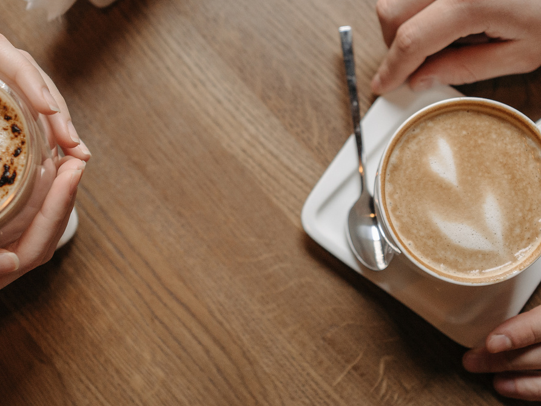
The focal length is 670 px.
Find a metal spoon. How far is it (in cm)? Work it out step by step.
Position in the image: (365, 205)
Edge pixels: (345, 26), (371, 269)
Span in the image = √((371 - 345)² + (269 - 26)²) = 244 px
Physical span ≈ 13.0 cm
Depth = focal length · physical span / span in the image = 670 · 13.0 / 244 = 35.7 cm
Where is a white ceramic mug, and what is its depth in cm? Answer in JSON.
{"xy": [540, 130], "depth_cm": 32.3}
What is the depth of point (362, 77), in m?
0.383
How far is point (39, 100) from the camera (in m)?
0.284
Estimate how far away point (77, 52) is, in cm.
38.1
